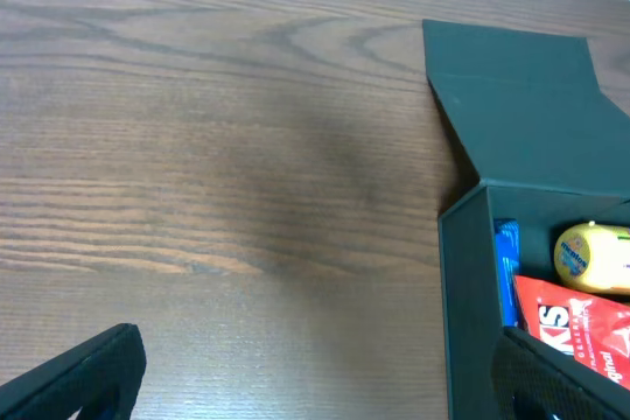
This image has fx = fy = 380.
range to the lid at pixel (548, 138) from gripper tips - 0.330 m
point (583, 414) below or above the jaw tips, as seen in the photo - below
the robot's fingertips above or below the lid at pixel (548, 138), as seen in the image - below
